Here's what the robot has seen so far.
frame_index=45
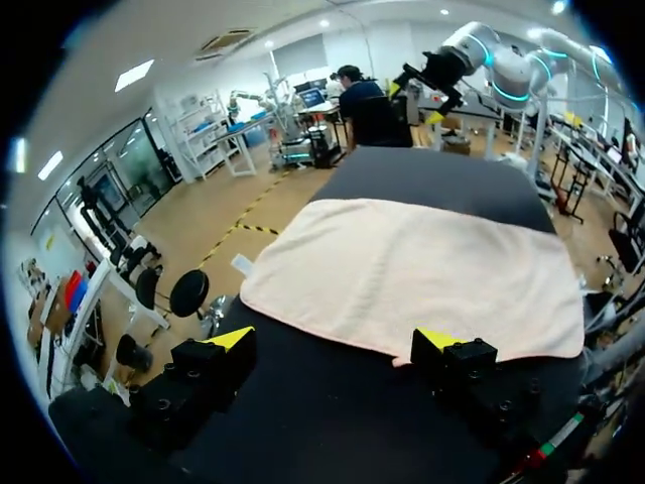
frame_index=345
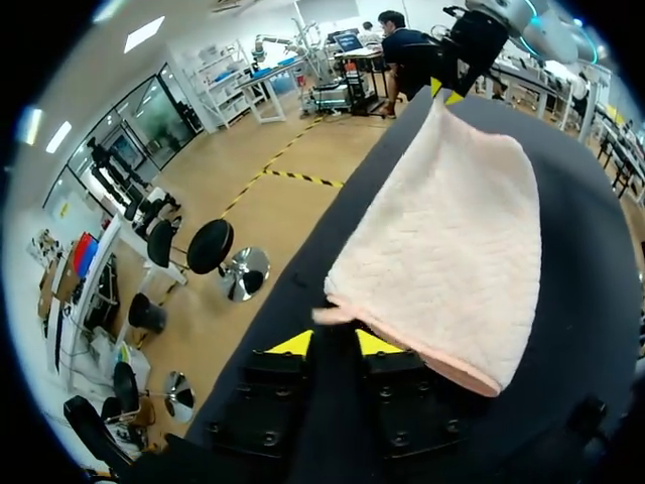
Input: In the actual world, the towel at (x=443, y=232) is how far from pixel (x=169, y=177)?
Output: 3982 millimetres
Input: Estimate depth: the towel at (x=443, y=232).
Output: 206 millimetres
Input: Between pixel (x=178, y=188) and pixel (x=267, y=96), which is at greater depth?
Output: pixel (x=267, y=96)
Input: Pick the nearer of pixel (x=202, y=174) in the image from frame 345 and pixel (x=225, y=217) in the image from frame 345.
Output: pixel (x=225, y=217) in the image from frame 345
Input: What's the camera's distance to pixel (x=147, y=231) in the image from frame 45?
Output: 2626 millimetres
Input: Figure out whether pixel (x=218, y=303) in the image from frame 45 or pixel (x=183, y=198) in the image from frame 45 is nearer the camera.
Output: pixel (x=218, y=303) in the image from frame 45
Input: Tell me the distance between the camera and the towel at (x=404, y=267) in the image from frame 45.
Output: 355 millimetres
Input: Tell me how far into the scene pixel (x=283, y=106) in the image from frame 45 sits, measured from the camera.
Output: 2297 millimetres
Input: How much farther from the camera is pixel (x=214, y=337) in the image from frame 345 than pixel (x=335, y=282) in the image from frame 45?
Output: 675 millimetres
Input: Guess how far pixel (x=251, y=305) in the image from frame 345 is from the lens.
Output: 1101 millimetres
